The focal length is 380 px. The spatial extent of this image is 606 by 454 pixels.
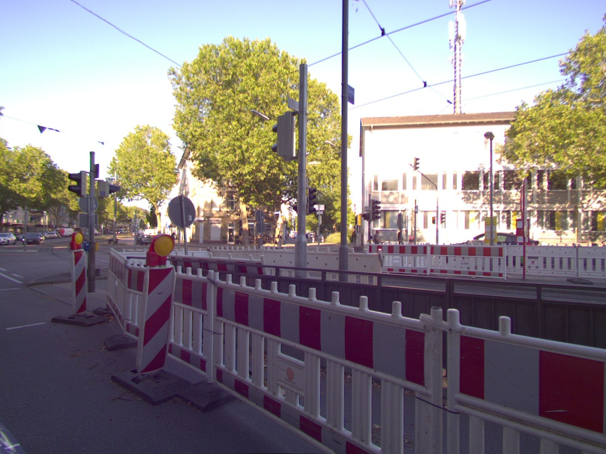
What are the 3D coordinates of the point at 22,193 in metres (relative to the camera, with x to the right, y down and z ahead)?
(-46.74, -5.35, 60.35)

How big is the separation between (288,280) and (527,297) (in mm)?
6297

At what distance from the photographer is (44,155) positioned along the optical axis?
7047 cm

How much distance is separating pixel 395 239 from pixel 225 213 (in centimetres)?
2504

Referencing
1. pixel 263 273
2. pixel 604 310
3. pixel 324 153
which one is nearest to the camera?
pixel 263 273

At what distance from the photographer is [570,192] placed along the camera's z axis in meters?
36.2

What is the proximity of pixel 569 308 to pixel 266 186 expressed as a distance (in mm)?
39222

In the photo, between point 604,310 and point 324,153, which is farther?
point 324,153

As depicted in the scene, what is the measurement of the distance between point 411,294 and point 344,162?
237 inches

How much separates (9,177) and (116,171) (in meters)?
26.1

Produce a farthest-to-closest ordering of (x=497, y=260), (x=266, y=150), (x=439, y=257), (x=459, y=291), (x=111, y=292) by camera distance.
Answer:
(x=266, y=150)
(x=439, y=257)
(x=497, y=260)
(x=459, y=291)
(x=111, y=292)

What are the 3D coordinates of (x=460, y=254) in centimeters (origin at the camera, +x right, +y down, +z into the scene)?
(471, 80, 1165)

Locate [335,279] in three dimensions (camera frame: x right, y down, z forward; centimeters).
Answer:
(52, 85, 635)

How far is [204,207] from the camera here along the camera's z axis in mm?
53019

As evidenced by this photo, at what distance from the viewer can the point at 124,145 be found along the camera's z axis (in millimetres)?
64835

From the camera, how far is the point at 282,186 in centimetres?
4373

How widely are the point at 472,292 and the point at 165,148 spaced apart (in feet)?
195

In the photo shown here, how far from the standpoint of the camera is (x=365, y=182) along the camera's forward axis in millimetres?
38589

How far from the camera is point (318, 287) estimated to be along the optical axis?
10.6 metres

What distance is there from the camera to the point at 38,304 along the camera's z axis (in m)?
7.48

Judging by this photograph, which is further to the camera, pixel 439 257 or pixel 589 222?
pixel 589 222

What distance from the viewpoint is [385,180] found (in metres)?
38.5

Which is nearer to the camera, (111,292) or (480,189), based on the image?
(111,292)
